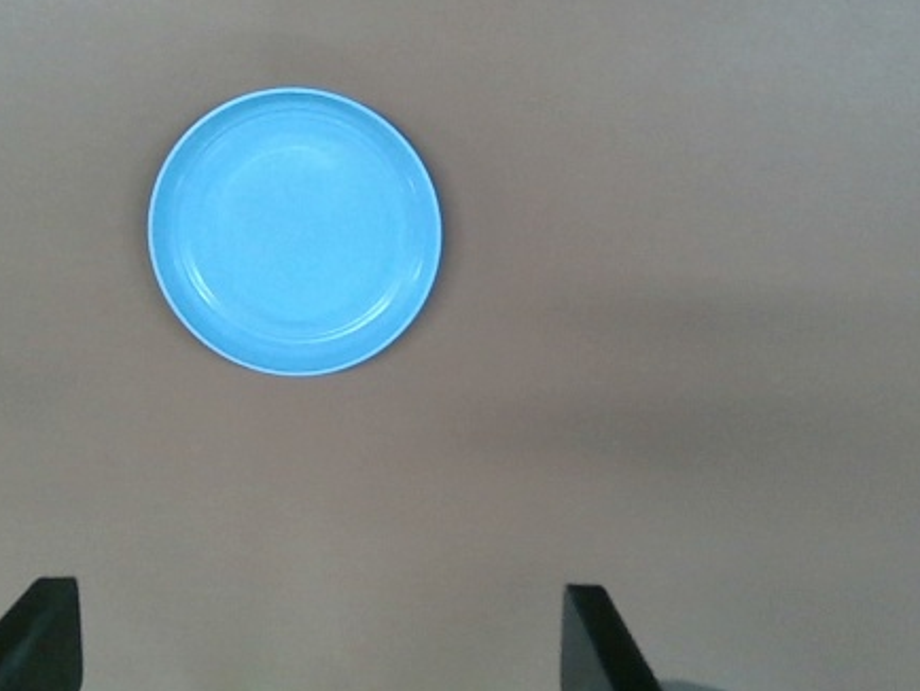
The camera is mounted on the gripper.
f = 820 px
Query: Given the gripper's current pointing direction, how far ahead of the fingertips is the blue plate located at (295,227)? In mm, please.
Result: The blue plate: 422 millimetres.
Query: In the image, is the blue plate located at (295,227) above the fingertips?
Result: Yes.
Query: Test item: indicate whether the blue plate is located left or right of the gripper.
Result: left
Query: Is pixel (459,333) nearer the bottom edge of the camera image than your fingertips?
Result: No.
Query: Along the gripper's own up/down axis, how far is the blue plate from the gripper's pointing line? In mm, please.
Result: Moving 62 millimetres up aligns it.
